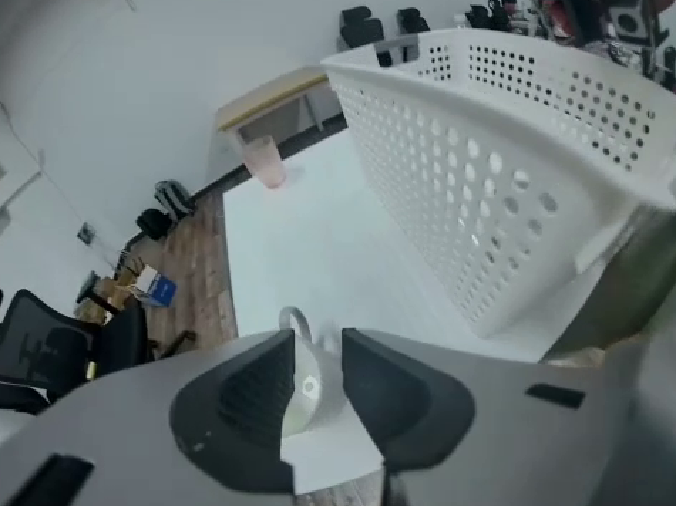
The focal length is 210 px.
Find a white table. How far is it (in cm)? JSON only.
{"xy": [295, 248], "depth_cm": 34.6}
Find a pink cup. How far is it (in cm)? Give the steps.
Pixel: (265, 161)
Opposite edges: (253, 140), (276, 185)
Apparent span = sqrt((276 - 253)^2 + (185 - 140)^2) = 51 px
Actual span: about 11.1 cm
Distance from the camera = focal length * actual span / apparent span = 210 * 11.1 / 51 = 45.7 cm
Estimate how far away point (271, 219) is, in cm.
41.3
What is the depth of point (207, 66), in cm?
164.3
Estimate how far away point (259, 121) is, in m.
2.179
